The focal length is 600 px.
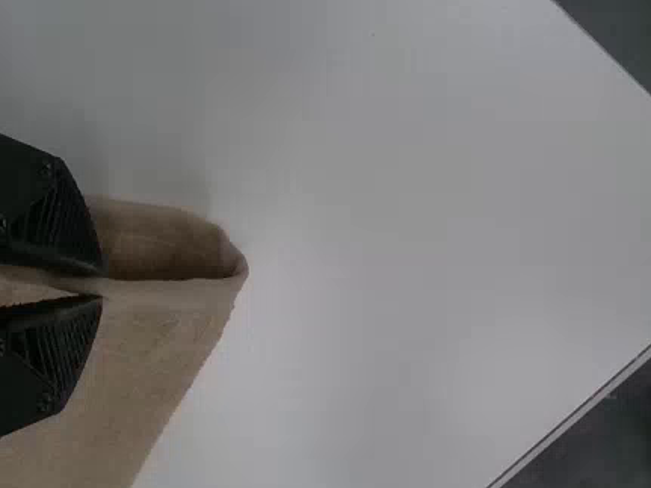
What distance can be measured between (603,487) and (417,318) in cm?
459.3

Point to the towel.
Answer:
(144, 364)

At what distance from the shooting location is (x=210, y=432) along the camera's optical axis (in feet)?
1.173

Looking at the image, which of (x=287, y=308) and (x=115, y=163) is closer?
(x=115, y=163)

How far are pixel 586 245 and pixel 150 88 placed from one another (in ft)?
0.954

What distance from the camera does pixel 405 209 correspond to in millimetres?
298

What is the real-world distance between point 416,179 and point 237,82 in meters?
0.104

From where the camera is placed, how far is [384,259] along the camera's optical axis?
31.6 centimetres

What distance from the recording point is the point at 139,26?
0.196 m

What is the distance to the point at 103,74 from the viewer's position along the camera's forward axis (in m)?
0.200

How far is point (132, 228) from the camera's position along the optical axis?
0.805 ft

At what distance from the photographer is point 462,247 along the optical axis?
335 mm

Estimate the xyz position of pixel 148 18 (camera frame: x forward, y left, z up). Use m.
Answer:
(0.195, 0.058, 0.073)

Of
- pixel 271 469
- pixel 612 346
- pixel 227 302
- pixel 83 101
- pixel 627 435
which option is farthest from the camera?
pixel 627 435

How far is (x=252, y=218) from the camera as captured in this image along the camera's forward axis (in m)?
0.264

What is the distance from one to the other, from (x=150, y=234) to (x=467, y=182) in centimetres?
15.7

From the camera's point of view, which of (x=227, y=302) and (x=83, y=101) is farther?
(x=227, y=302)

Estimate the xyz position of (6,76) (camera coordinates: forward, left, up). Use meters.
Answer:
(0.188, 0.102, 0.054)
